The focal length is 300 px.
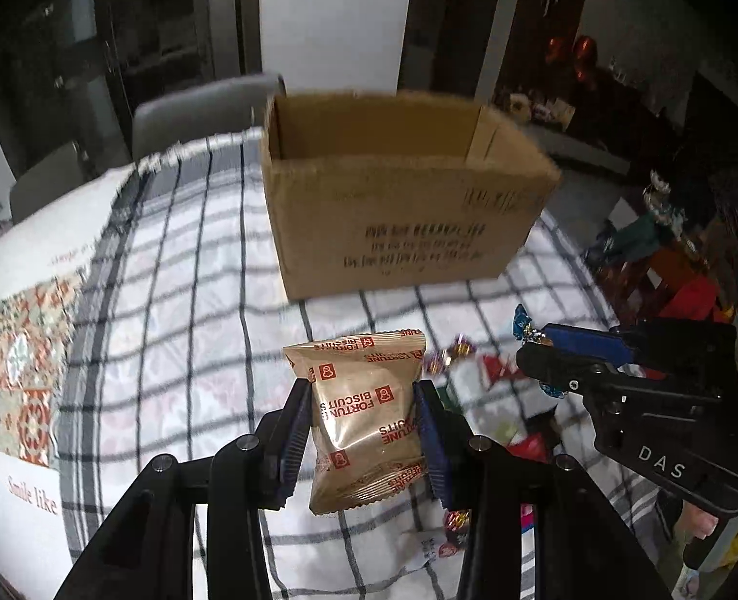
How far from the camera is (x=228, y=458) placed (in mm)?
67

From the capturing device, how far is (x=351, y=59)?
3.153 feet

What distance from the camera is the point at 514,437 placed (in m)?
0.223

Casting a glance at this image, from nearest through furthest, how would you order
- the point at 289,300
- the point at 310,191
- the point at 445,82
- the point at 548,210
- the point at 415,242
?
the point at 310,191
the point at 415,242
the point at 289,300
the point at 548,210
the point at 445,82

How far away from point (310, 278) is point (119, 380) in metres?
0.227

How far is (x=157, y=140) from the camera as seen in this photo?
0.458m

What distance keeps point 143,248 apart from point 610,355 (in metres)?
0.478

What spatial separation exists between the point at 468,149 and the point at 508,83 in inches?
91.43

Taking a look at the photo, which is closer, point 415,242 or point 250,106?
point 415,242

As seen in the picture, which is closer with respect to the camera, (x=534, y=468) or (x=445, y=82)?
(x=534, y=468)

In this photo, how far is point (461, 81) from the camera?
7.229ft

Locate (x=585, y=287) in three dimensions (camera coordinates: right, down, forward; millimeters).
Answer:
(300, -21, 334)

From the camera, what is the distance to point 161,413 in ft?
0.673

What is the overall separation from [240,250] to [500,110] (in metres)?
2.361

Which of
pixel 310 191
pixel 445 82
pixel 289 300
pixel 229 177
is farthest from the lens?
pixel 445 82

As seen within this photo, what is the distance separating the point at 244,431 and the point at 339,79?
135.3cm

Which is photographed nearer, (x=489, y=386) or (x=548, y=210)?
(x=489, y=386)

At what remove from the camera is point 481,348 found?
27.1cm

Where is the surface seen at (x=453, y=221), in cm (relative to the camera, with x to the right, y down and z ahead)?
(6.6, -6.2, 22.2)

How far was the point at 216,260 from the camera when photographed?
0.996 ft

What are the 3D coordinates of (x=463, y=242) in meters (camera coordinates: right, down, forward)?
(0.083, -0.051, 0.248)

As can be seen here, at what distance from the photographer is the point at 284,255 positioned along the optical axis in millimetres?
220

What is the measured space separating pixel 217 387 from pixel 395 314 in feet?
0.585
